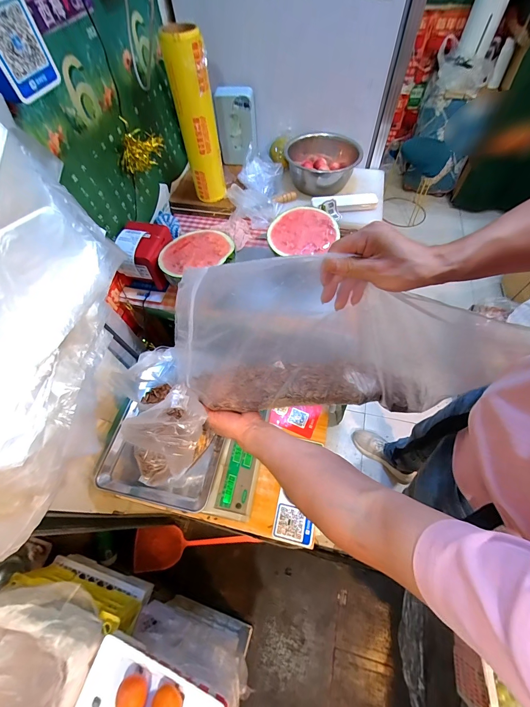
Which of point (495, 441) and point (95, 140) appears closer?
point (495, 441)

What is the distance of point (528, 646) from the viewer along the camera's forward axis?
0.574ft

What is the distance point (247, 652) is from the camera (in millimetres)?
1006

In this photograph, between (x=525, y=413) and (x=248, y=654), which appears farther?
(x=248, y=654)

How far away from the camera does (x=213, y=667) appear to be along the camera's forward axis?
703 millimetres

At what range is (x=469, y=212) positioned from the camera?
208.6 centimetres

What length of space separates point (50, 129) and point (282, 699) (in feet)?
5.511

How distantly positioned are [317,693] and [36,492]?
1232 millimetres

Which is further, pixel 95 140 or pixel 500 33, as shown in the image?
pixel 500 33

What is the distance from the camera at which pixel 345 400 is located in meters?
0.585

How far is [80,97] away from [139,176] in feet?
0.726

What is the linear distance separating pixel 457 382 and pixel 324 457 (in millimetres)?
339

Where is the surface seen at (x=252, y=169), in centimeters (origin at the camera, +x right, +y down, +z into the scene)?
(-4.0, -59.2, 94.5)

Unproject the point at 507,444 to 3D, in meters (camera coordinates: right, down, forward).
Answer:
(0.282, 0.105, 0.341)

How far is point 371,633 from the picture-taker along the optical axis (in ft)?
3.336

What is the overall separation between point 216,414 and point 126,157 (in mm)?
698

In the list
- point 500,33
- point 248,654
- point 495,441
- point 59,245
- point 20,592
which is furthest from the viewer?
point 500,33

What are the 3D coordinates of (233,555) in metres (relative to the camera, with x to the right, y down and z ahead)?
(-0.124, 0.781, 1.139)

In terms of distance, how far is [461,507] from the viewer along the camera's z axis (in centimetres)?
49.5

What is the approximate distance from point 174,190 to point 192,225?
0.500ft

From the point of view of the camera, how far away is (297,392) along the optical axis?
1.801 ft

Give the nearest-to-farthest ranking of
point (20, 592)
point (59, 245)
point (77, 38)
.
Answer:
1. point (59, 245)
2. point (77, 38)
3. point (20, 592)

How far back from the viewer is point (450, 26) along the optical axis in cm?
174.1
